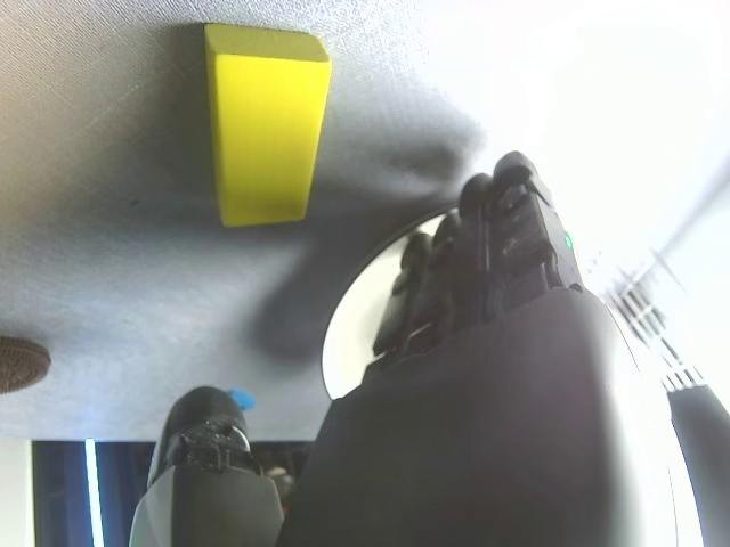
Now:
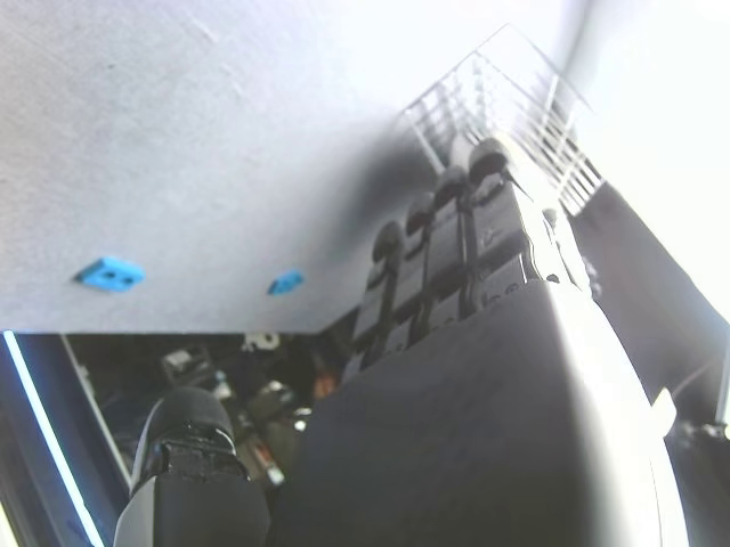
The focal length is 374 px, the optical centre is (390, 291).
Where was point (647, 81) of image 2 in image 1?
out of view
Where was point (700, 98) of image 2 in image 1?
out of view
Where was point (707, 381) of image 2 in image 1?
out of view
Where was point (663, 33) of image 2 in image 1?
out of view
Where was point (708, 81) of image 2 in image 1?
out of view
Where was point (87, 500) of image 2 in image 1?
out of view
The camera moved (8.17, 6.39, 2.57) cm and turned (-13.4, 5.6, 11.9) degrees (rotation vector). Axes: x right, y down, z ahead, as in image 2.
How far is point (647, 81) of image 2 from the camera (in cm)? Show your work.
Same point in image 1: out of view, so can't triangulate
Depth by eye ≈ 41.4 cm
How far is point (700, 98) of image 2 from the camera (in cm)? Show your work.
Same point in image 1: out of view, so can't triangulate
Depth by eye ≈ 38.4 cm
